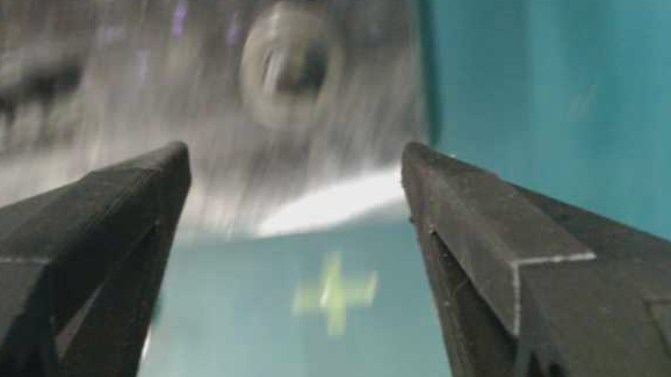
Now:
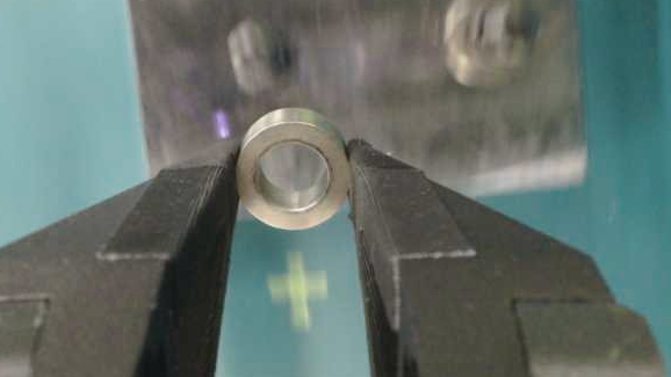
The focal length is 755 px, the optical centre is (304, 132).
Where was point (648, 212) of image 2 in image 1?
hidden
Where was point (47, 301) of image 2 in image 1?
moved
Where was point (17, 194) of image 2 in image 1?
out of view
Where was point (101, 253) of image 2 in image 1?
on the gripper
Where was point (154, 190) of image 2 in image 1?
on the gripper
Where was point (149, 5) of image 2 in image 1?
out of view
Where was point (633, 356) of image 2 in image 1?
on the gripper
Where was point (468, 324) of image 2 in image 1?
on the gripper
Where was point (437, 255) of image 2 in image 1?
on the gripper
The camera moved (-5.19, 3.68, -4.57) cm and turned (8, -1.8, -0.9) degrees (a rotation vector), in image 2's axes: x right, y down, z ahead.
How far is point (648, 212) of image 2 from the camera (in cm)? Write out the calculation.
Same point in image 1: hidden, so can't triangulate
Depth ≈ 28.4 cm
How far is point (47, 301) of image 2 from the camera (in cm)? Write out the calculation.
Same point in image 1: it moved, so can't triangulate
Depth ≈ 8.1 cm
